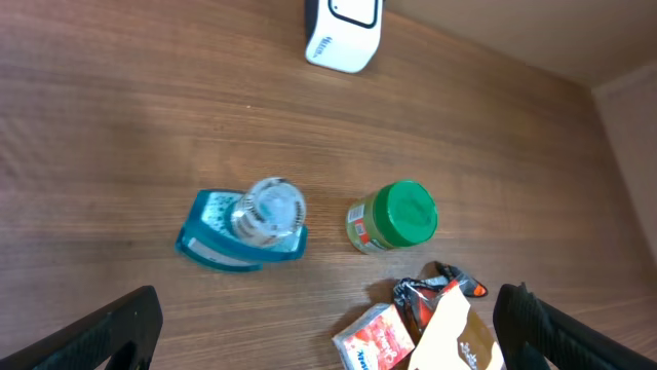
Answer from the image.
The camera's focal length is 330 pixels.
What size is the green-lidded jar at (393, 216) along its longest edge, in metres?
Around 0.100 m

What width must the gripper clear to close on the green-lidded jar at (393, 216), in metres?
Around 0.059 m

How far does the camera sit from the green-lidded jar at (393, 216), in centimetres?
Around 31.9 cm

